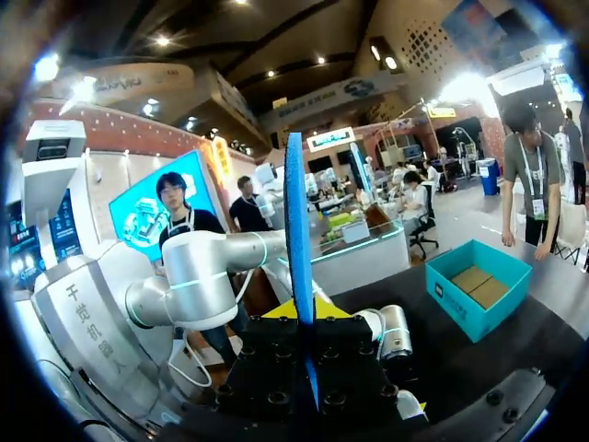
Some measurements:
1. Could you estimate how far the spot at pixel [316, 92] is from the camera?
5.53 meters
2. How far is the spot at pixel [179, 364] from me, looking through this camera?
0.72 meters
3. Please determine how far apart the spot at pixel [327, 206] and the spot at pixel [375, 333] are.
3.06 meters
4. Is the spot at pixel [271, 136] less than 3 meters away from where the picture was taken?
No
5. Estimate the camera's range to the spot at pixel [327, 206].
3.45 meters
